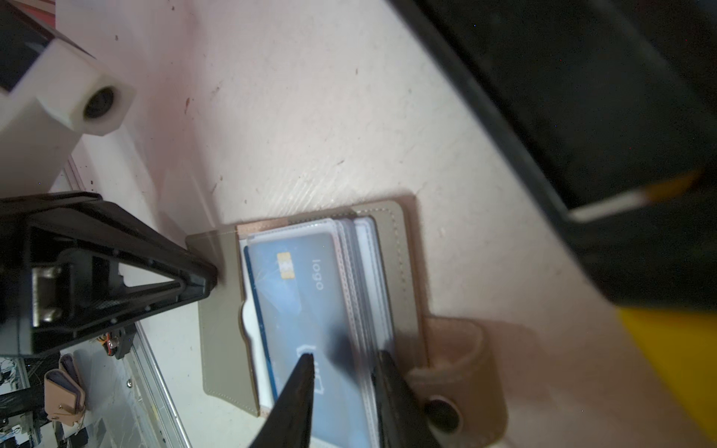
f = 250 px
how far apart the surface at [164, 367] and the surface at [355, 371]
I need it in cm. 24.4
how far apart the surface at [328, 167] and the surface at [442, 305]
I need it in cm. 6.5
how far apart the surface at [391, 328] and the surface at [287, 326]
I need it in cm. 5.2
I'd like to know how much farther the surface at [287, 326] is than the surface at [391, 328] from where the camera is. I need it in cm. 2.5
What's the z-distance of the surface at [620, 384] from the camera? I need it in cm. 6.4
